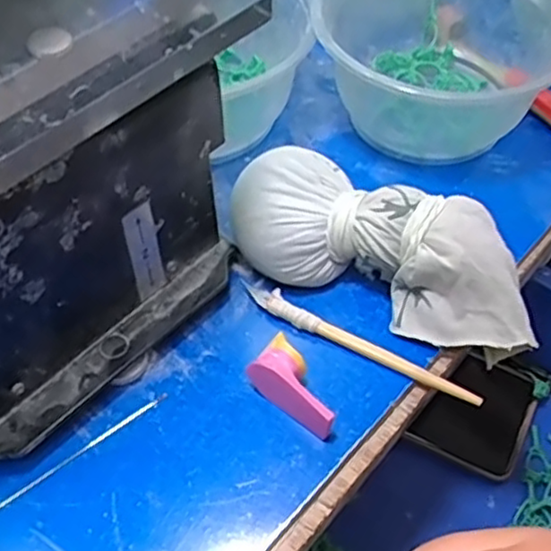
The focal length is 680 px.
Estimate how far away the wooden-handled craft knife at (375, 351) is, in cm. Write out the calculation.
Opposite edges: (246, 285), (476, 406)
Real span across the line of sight ~ 11.8 cm
Span in the image = sqrt((476 - 246)**2 + (406 - 285)**2) = 260 px
Depth = focal length * real span / span in the image = 680 * 11.8 / 260 = 30.9 cm
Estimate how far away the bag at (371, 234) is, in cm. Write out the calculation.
Opposite edges: (229, 204), (520, 292)
Real span across the line of sight ~ 13.8 cm
Span in the image = sqrt((520 - 229)**2 + (292 - 204)**2) = 304 px
Depth = focal length * real span / span in the image = 680 * 13.8 / 304 = 30.9 cm
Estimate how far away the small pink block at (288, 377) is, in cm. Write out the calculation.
Opposite edges: (260, 353), (330, 433)
Real span across the line of sight ~ 4.5 cm
Span in the image = sqrt((330 - 260)**2 + (433 - 353)**2) = 106 px
Depth = focal length * real span / span in the image = 680 * 4.5 / 106 = 28.9 cm
